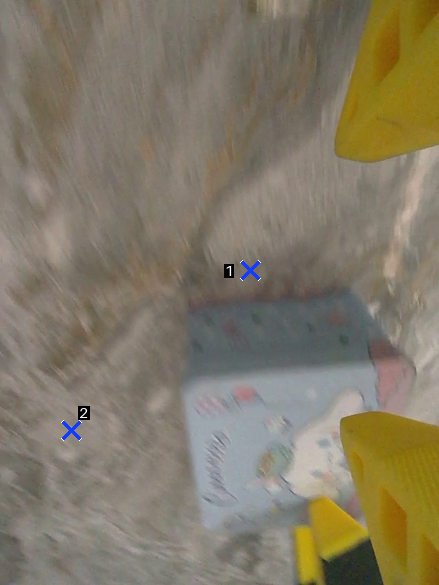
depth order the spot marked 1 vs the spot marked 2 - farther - the spot marked 2
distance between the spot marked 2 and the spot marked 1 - 215 millimeters
